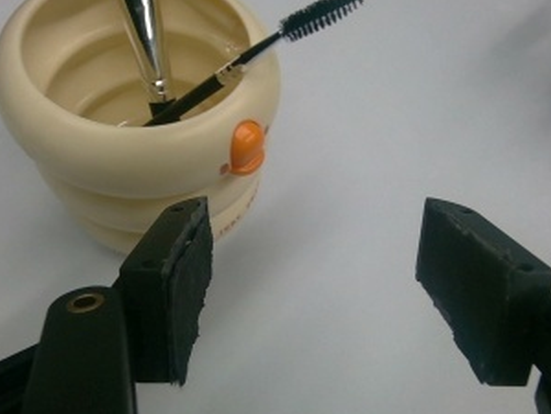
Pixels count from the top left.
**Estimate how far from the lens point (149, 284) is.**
69 mm

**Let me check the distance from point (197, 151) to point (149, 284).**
69 mm

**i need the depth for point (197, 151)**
130 mm

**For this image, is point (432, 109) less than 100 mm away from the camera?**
nope

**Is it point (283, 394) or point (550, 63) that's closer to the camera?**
point (283, 394)

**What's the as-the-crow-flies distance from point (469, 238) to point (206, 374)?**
148 mm

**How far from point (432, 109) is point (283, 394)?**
217 mm

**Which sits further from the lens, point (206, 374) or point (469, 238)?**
point (206, 374)

